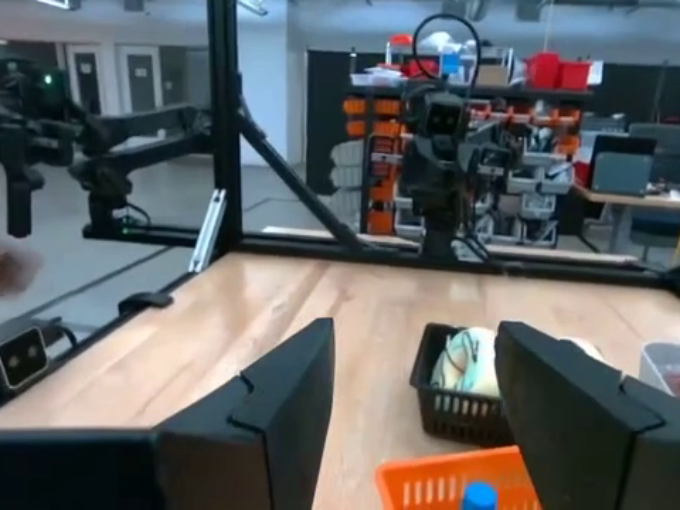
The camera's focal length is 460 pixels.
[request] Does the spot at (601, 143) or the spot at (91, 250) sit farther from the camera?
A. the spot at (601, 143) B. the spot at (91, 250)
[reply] B
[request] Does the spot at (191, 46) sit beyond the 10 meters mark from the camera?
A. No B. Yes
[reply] A
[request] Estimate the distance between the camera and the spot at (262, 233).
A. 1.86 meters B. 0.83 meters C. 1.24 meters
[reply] B
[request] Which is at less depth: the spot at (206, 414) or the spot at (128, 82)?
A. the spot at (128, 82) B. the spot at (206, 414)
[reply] B
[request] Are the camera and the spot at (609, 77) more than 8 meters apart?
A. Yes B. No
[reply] B
